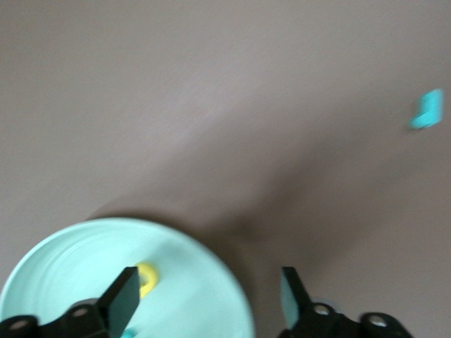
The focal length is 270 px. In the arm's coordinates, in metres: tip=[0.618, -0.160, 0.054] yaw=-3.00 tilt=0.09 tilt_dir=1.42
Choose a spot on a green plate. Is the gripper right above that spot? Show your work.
Green plate: at (198, 301)
Spot straight below the gripper: (216, 235)
Offset right in the picture ≈ -0.017 m
Offset up in the picture ≈ -0.053 m
Picture right, in the arm's axes = (cos(yaw), sin(yaw)) = (cos(-3.00), sin(-3.00)) = (-0.990, -0.141)
Picture up, in the arm's axes = (-sin(yaw), cos(yaw)) = (0.141, -0.990)
Move = offset right * picture right + offset up * picture up = -0.017 * (-0.990, -0.141) + (-0.053) * (0.141, -0.990) = (0.009, 0.055) m
Goal = tip + move = (0.618, -0.160) + (0.009, 0.055) = (0.627, -0.105) m
Length of the move = sqrt(0.009^2 + 0.055^2) = 0.056 m
Lined up (within 0.02 m)? 0.056 >= 0.02, so no
